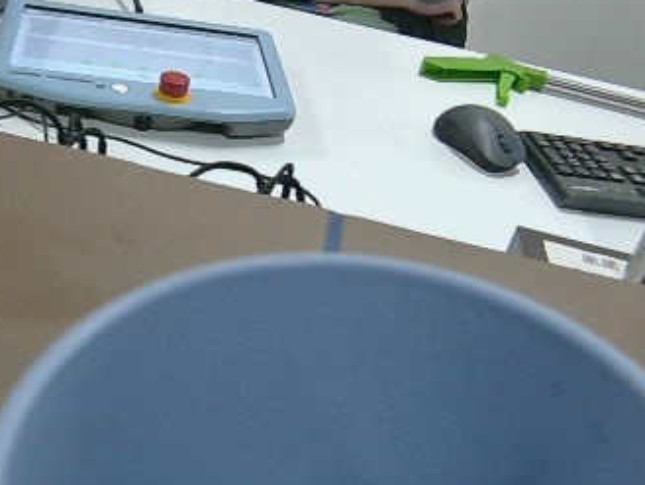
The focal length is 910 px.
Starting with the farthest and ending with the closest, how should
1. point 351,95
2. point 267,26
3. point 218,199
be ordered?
point 267,26, point 351,95, point 218,199

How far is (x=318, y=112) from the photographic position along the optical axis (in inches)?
37.98

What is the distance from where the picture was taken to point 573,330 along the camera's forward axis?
0.20 m

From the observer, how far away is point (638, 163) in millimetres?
1005

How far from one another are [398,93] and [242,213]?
1.760 feet

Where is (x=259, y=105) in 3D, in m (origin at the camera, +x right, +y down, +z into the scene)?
(-0.061, -0.133, 0.876)

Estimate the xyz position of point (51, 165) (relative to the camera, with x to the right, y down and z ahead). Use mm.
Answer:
(-171, -48, 559)

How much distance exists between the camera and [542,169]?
94.9 cm

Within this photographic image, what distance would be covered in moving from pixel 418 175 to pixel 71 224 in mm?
455

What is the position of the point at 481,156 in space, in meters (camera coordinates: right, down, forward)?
(0.160, -0.088, 0.944)

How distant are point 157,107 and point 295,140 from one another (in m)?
0.15

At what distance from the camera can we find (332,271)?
0.681 ft

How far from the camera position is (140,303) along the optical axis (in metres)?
0.19

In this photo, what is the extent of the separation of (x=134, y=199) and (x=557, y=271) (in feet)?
0.90

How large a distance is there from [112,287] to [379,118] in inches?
22.33

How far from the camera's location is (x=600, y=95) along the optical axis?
3.990 feet

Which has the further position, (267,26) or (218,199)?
(267,26)

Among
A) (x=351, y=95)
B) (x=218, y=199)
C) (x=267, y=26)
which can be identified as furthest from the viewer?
(x=267, y=26)

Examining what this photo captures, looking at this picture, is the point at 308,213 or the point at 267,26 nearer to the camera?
the point at 308,213

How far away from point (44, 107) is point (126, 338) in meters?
0.67

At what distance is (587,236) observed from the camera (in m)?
0.87

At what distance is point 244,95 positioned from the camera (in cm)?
88.6
